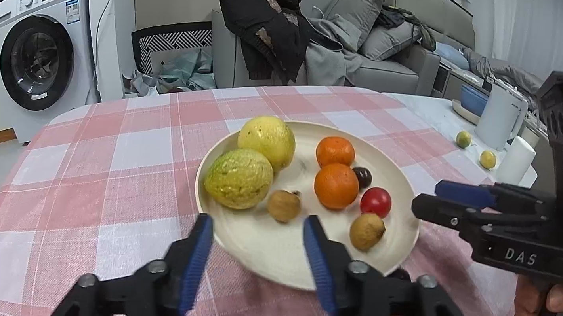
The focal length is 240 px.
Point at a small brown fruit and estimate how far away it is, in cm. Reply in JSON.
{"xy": [283, 206], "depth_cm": 18.6}
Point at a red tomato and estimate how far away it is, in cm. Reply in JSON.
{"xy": [375, 201], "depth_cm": 18.5}
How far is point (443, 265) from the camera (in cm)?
15.6
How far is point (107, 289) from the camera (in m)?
0.066
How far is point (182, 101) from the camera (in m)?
0.374
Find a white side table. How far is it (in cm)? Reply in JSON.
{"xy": [443, 119], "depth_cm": 65.7}
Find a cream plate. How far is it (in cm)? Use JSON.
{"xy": [264, 254], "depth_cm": 16.7}
